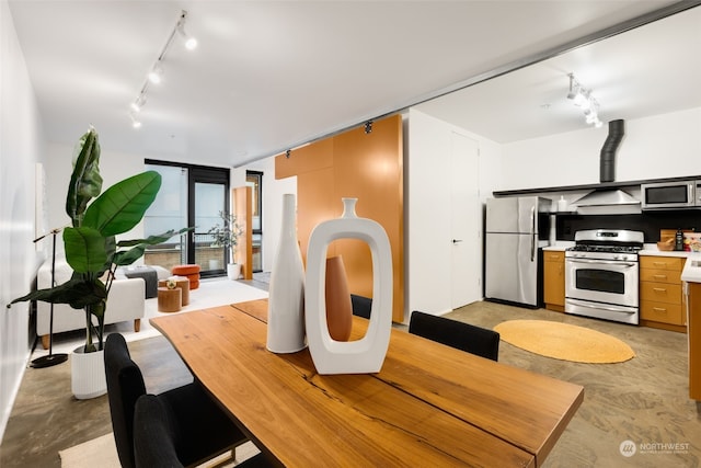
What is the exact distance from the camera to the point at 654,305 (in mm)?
3814

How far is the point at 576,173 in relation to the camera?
4.86 metres

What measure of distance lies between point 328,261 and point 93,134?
7.06ft

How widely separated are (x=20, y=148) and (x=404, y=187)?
363cm

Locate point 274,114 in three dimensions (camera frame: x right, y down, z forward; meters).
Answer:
(-1.02, -1.61, 4.29)

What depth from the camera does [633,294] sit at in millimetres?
3914

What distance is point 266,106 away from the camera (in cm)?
402

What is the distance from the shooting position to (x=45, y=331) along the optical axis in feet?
10.3

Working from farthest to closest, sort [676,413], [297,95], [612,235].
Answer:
[612,235], [297,95], [676,413]

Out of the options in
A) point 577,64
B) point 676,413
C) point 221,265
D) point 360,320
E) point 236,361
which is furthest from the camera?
point 221,265

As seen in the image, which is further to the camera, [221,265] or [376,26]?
[221,265]

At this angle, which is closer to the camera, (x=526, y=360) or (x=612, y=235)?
(x=526, y=360)

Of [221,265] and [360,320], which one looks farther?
[221,265]

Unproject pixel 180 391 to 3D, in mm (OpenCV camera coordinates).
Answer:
(-743, 688, 1391)

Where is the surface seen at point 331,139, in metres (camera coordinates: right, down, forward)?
(-0.29, -1.44, 4.86)

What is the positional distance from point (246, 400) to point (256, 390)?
48 millimetres

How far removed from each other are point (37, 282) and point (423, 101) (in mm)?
4506

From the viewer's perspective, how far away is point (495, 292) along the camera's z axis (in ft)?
16.6

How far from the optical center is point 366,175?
4.25 meters

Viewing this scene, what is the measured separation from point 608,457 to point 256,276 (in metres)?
6.83

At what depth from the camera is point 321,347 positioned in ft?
3.01

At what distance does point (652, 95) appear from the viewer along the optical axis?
3.58 meters

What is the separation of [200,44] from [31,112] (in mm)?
2197
